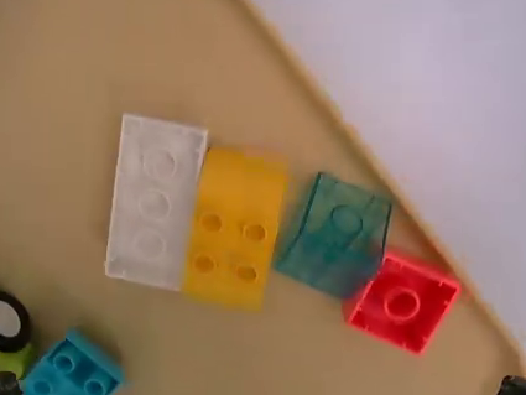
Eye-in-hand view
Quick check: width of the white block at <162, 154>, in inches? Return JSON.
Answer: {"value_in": 1.2}
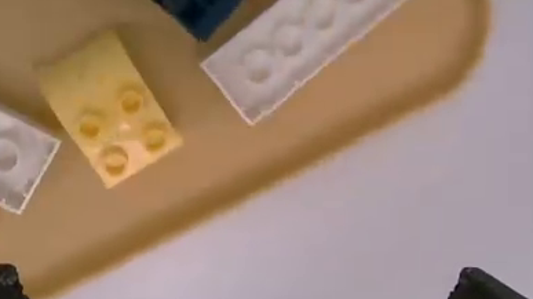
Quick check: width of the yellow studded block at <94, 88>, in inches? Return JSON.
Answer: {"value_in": 1.2}
